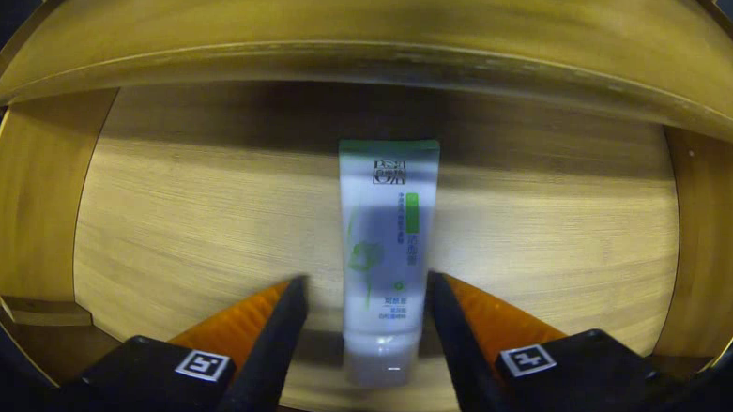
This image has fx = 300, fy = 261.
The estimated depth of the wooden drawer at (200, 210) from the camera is 6.4 in.
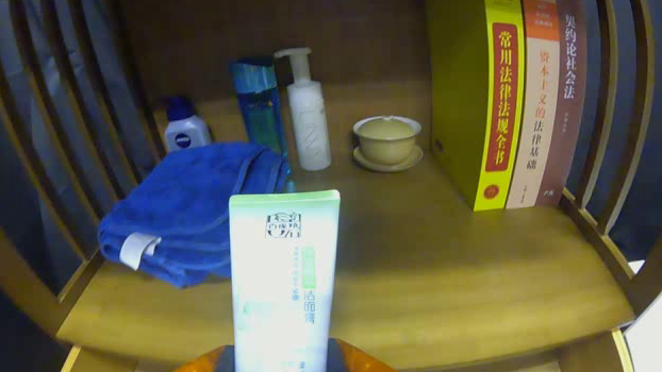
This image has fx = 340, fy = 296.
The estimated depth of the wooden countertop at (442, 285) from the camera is 10.0 in.
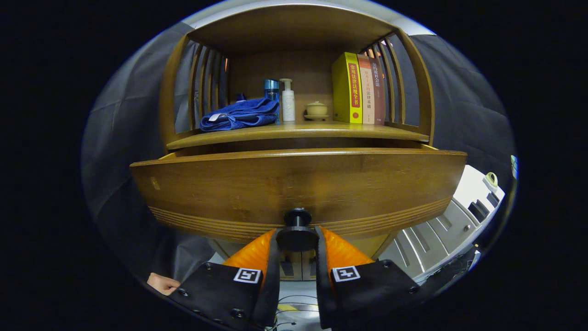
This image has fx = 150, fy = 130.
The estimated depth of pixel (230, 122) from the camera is 11.8 in.
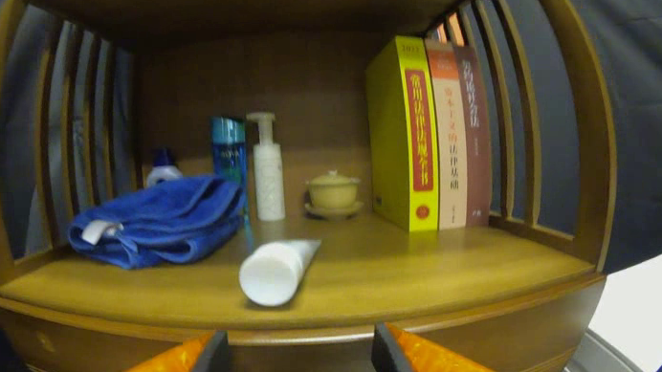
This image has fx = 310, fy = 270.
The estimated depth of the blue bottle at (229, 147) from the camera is 17.4 in.
